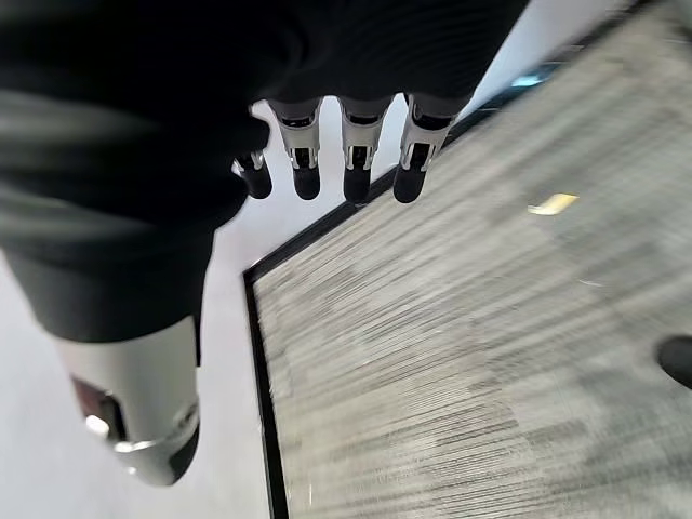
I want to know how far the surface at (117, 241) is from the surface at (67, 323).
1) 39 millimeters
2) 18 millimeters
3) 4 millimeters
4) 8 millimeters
2
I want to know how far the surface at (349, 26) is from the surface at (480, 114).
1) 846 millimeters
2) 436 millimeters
1
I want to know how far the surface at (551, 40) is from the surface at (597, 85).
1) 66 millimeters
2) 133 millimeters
2
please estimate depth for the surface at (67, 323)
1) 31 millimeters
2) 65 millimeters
2
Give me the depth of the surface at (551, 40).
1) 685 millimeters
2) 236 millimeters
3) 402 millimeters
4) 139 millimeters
1
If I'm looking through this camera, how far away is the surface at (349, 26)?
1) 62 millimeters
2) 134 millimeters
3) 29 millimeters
1
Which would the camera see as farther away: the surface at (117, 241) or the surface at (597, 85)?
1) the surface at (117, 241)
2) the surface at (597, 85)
2
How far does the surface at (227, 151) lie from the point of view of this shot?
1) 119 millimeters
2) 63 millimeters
2
